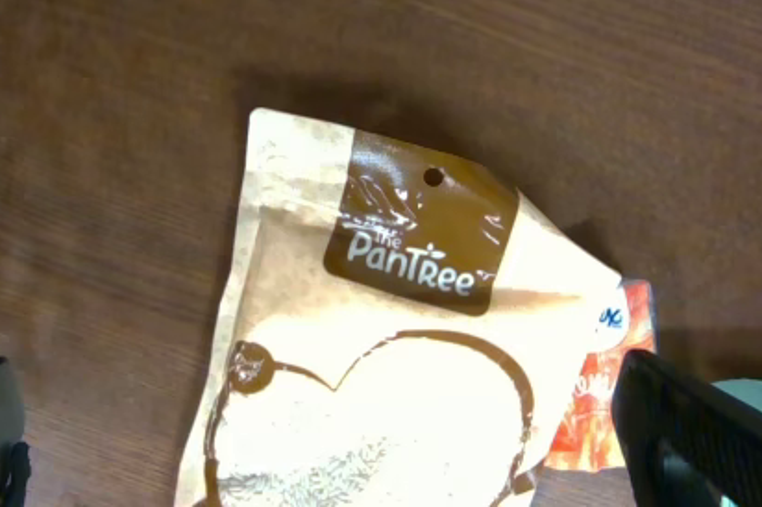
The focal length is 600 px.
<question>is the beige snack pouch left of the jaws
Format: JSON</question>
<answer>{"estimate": false}</answer>
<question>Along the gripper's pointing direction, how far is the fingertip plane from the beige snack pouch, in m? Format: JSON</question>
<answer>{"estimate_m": 0.128}</answer>
